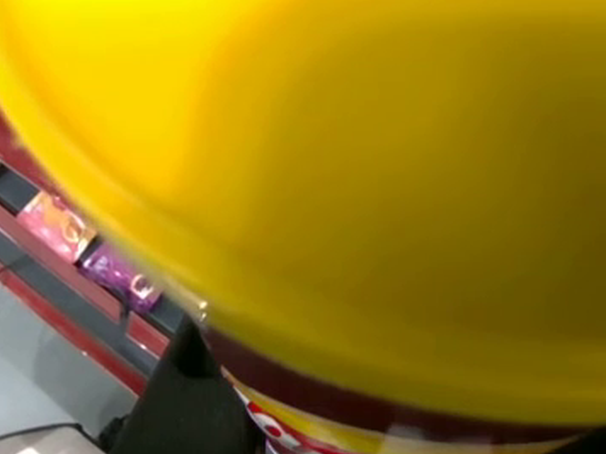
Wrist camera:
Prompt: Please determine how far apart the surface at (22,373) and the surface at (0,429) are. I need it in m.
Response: about 0.110 metres

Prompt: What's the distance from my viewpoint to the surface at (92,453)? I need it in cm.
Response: about 91.5 centimetres

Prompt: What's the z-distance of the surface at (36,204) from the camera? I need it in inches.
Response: about 30.1 inches

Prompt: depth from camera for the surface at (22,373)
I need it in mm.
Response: about 1143 millimetres

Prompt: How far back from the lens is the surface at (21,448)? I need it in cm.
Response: about 90.6 centimetres

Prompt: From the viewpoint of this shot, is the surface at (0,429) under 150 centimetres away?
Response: yes

